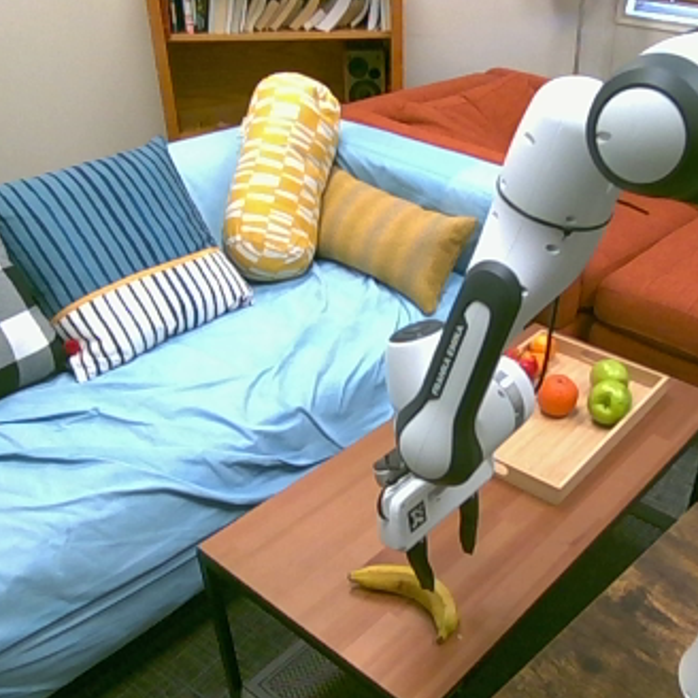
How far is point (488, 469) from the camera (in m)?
1.113
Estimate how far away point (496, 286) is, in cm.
76.3
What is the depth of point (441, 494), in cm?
104.0
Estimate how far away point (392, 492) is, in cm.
98.5
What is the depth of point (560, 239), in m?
0.753
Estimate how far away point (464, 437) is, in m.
0.836
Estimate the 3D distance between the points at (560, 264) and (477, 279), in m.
0.077
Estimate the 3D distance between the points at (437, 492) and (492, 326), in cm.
32.4
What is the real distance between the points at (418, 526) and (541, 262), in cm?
39.5
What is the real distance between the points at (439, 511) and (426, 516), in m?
0.025
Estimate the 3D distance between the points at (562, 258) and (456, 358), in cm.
13.8
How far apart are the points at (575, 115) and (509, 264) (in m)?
0.142
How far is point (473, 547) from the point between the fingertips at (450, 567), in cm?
4.3
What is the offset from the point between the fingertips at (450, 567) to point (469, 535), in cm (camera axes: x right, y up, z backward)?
2.6, 4.1, -0.9
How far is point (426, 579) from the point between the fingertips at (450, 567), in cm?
5.4
